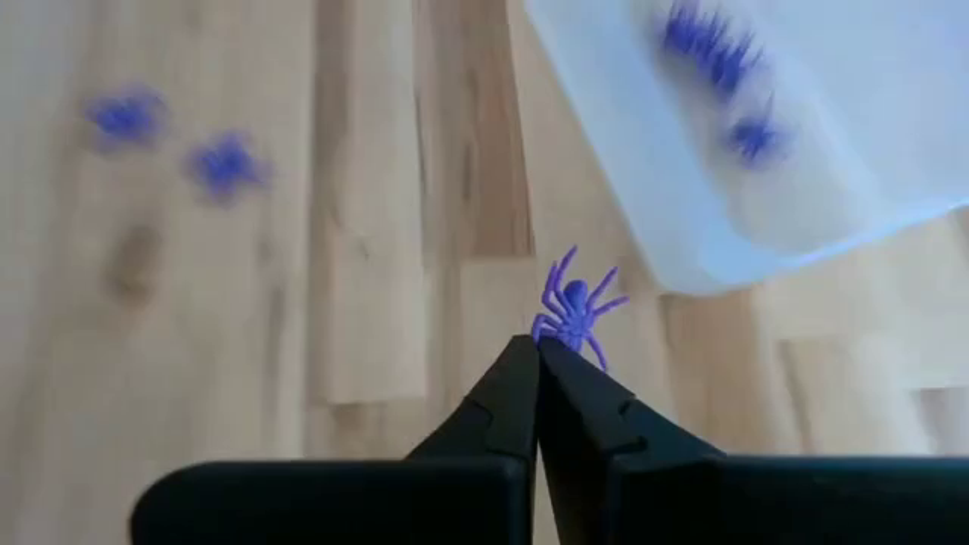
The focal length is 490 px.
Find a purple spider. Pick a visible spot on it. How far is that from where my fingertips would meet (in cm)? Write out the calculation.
Where the fingertips would meet: pixel (542, 355), depth: about 10.9 cm
Purple spider: pixel (126, 114), depth: about 20.0 cm
Forward = object depth - fingertip depth = 20.0 - 10.9 = 9.1 cm
Right of the fingertips: about -16.2 cm
Down from the fingertips: about -8.3 cm
Total distance = sqrt(forward^2 + right^2 + down^2) = sqrt(9.1^2 + (-16.2)^2 + (-8.3)^2) = 20.4 cm
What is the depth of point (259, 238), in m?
0.187
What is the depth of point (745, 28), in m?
0.228
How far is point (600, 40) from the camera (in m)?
0.222
